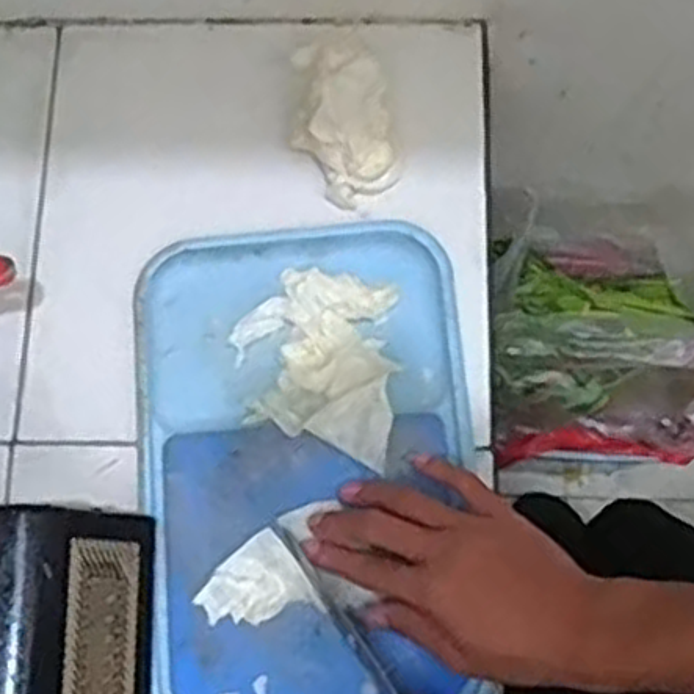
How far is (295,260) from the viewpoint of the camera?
26.32 inches

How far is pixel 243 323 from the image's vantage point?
655 mm

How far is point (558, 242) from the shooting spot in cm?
108.0

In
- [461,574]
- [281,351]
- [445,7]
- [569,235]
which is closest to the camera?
[461,574]

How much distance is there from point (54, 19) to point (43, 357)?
9.43 inches

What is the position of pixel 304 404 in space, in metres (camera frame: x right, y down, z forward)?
(-0.026, 0.035, 0.632)

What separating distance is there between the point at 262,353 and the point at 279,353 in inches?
0.45

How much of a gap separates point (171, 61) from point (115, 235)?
0.419 feet

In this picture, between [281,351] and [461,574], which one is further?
[281,351]

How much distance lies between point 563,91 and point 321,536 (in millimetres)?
416

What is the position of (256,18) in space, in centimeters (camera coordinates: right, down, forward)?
(-6.3, -22.6, 70.4)

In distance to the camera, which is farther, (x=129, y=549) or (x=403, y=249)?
(x=403, y=249)

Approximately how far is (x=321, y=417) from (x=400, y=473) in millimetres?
57

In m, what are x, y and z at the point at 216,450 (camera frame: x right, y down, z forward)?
(-0.078, 0.062, 0.626)

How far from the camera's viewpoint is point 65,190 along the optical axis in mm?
690

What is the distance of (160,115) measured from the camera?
69.8 centimetres

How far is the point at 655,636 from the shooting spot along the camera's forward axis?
49.3cm

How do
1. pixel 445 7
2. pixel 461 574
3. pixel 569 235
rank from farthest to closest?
pixel 569 235
pixel 445 7
pixel 461 574

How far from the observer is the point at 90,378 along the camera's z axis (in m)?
0.665

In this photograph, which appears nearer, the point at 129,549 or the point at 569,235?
the point at 129,549

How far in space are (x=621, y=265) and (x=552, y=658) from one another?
27.24 inches

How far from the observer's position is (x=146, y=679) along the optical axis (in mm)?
593

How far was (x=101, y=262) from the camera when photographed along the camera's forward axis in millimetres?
682
